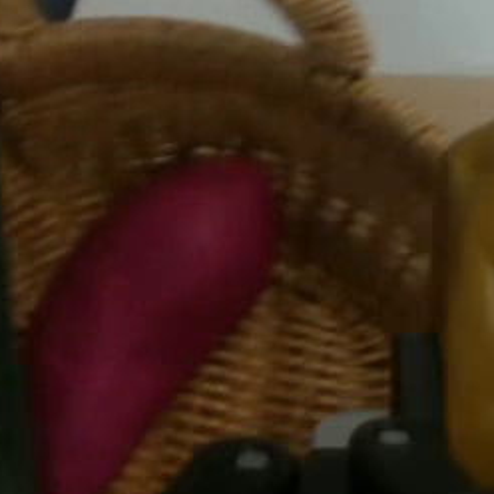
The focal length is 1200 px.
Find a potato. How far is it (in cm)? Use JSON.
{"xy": [174, 263], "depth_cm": 31.2}
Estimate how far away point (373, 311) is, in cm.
34.0
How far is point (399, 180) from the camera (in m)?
0.308
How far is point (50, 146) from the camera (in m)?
0.343
